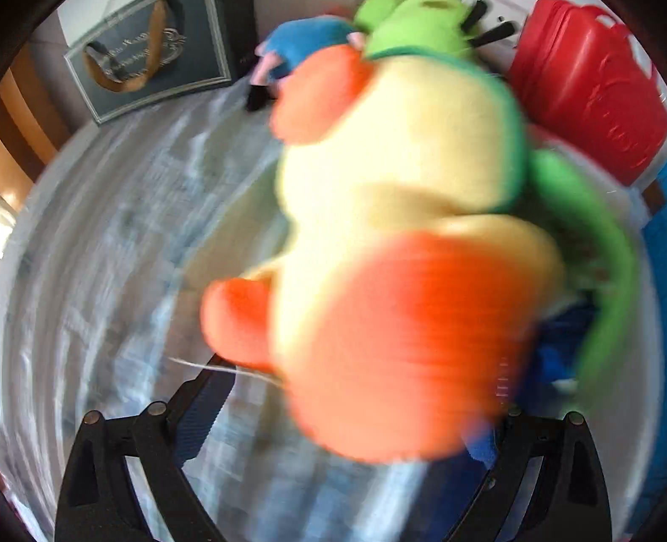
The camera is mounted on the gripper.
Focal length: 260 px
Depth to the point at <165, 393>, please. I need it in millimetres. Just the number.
112
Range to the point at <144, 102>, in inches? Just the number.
9
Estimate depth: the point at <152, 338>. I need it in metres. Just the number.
0.12
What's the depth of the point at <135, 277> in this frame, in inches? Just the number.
6
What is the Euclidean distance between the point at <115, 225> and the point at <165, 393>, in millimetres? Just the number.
146
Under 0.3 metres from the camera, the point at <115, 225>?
Yes
